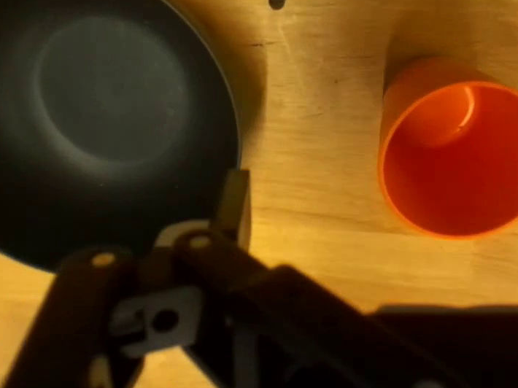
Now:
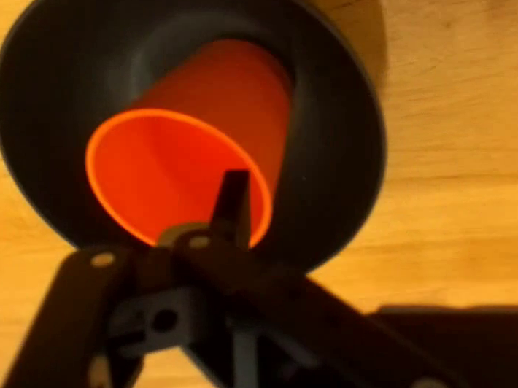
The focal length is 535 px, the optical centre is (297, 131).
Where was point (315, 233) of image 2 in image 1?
hidden
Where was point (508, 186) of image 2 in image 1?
[365, 232]
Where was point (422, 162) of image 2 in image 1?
[297, 196]
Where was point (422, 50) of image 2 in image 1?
[312, 98]
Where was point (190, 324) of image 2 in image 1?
on the gripper
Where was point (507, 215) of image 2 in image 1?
[360, 260]
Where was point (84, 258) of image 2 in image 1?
on the gripper
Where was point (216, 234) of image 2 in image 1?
on the gripper
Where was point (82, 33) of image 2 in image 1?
[20, 10]
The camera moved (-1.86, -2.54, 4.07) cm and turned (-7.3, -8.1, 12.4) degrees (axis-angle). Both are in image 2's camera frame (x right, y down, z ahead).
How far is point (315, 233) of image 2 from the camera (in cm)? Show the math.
Match in image 1: hidden, so can't triangulate
Depth ≈ 27.5 cm
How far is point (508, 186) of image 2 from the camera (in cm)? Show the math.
Match in image 1: (365, 232)
Lens distortion: small
Without the rotation = (365, 232) rotated by (7.3, 8.1, -12.4) degrees = (455, 140)
Shift in x = 455 - 508 = -53 px
Pixels from centre = 455 - 297 = 158 px
Depth = (focal length · move right - pixels from centre · move ahead) / shift = (535 · (-1.86) - 158 · 4.07) / (-53) = (-995.1 - 643.06) / (-53) = -1638.16 / (-53) = 30.9 cm
